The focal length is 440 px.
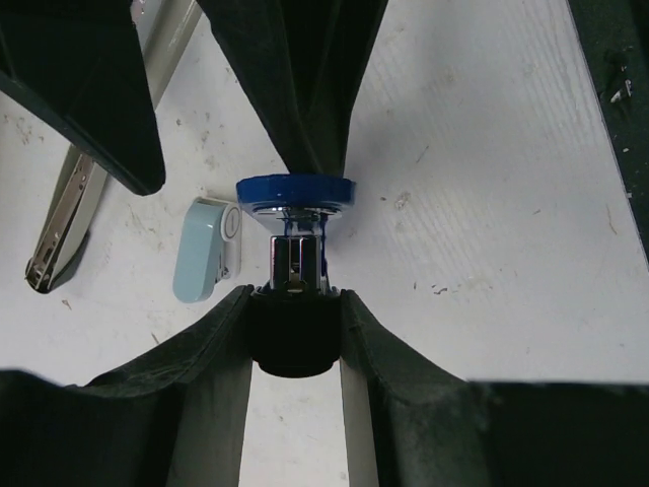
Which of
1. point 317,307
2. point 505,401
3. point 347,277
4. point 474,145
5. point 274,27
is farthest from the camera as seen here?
point 347,277

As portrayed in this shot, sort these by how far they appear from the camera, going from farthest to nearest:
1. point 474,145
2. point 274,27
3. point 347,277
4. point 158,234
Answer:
point 158,234
point 347,277
point 474,145
point 274,27

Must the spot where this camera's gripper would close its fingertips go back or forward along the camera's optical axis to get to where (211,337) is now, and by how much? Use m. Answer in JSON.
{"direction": "back", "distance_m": 0.051}

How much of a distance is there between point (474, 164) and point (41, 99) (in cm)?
20.4

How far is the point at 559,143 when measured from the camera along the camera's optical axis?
230 mm

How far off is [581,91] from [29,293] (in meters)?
0.450

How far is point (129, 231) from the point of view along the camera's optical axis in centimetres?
33.3

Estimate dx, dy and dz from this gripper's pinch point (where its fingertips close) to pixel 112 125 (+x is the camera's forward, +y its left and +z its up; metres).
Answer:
(0.007, 0.068, 0.061)

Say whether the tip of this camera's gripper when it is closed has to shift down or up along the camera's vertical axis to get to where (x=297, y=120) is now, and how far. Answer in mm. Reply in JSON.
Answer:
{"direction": "up", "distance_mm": 50}

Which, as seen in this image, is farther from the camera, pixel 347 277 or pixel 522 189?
pixel 347 277

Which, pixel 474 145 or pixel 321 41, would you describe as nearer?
pixel 321 41

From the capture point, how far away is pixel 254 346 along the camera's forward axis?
0.130 metres

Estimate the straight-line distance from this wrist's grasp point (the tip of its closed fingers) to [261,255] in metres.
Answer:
0.162

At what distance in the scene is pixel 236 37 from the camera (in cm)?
9.3

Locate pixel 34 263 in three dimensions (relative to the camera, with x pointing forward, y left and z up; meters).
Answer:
(0.338, 0.229, -0.016)

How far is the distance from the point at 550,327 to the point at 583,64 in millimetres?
147

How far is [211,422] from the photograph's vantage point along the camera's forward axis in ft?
0.292

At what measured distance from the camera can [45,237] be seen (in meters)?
0.325

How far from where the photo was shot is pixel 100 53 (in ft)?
0.493

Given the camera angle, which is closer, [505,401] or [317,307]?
[505,401]

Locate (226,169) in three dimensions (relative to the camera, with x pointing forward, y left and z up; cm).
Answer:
(29.0, 6.5, 4.9)

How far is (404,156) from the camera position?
25.5 centimetres

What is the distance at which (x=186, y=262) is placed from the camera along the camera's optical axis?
272 mm

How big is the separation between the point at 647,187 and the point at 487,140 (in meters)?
0.088

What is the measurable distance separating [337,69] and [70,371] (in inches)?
16.60

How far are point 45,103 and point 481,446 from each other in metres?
0.152

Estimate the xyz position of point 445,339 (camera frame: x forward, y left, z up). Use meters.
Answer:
(0.289, -0.079, -0.063)
